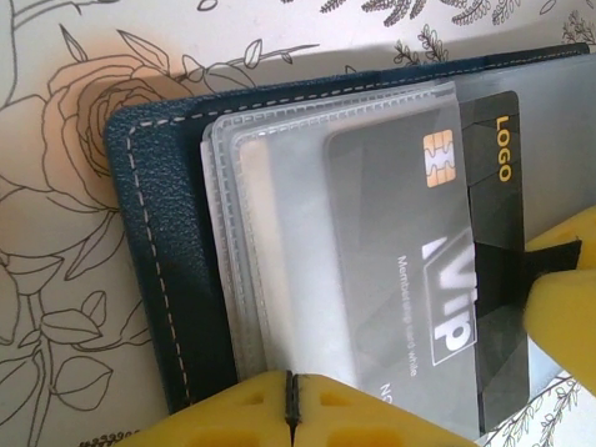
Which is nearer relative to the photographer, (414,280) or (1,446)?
(1,446)

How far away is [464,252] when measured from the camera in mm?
113

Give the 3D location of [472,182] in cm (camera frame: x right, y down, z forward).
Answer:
(4.0, -0.9, 11.2)

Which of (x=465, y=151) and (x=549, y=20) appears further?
(x=549, y=20)

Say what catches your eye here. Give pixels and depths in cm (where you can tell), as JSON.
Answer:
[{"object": "card holder", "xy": [159, 257], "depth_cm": 7.9}, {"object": "clear sleeve", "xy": [278, 245]}]

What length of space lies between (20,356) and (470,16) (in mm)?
132

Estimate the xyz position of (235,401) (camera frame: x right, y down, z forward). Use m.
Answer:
(-0.010, 0.029, 0.078)

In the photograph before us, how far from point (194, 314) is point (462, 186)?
6.5 centimetres

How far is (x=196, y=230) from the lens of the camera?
0.269 feet

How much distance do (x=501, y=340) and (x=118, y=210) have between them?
0.100 metres

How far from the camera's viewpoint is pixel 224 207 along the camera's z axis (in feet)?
0.264

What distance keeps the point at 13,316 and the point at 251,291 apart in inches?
1.48

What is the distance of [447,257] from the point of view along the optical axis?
0.360 ft

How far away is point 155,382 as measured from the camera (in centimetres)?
8.6

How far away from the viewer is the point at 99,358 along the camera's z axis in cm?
8.0

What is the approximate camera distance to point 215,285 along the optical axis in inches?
3.35

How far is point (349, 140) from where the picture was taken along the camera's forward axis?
0.091m
